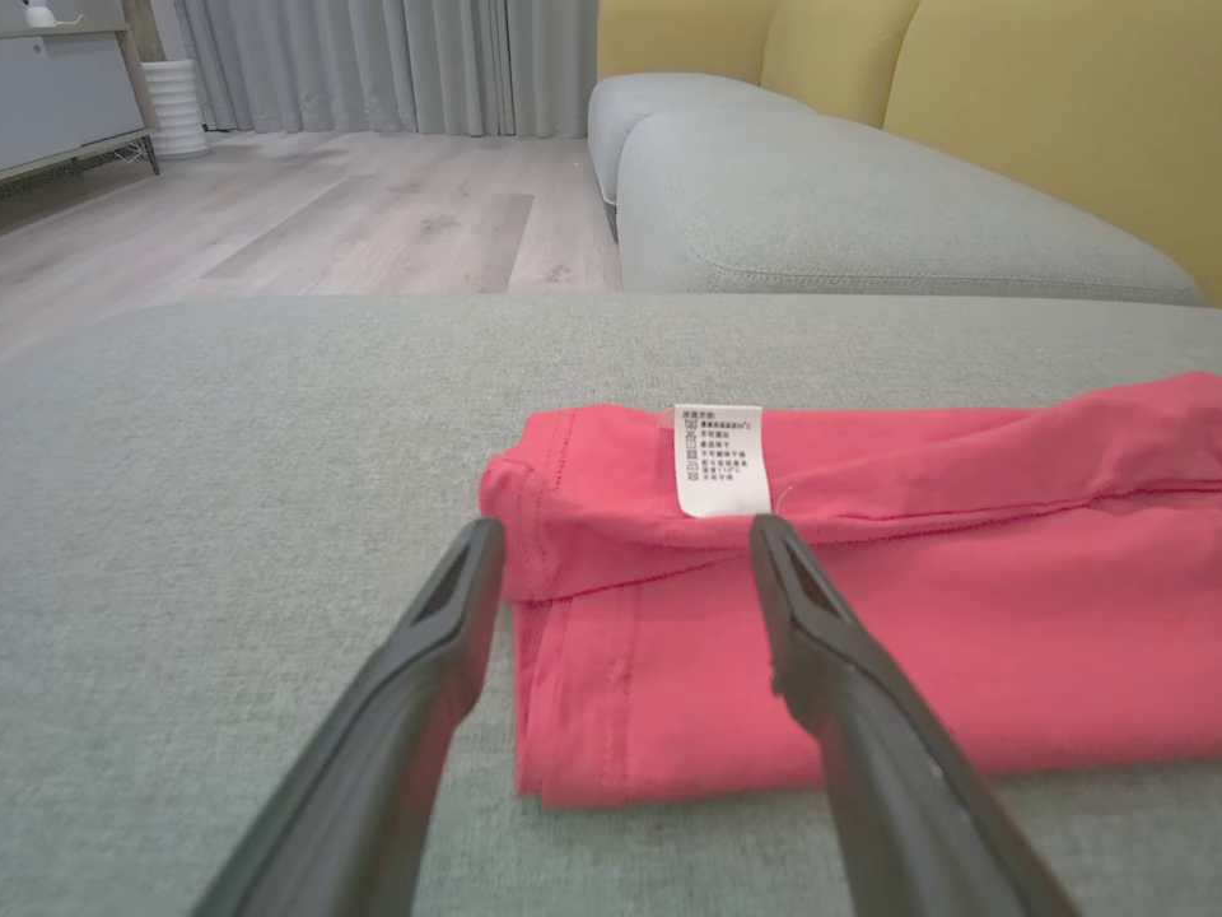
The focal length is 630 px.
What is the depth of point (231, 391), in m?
0.27
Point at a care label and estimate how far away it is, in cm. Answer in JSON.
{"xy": [719, 460], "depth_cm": 18.1}
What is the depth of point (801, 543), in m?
0.10
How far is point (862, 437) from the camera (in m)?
0.21
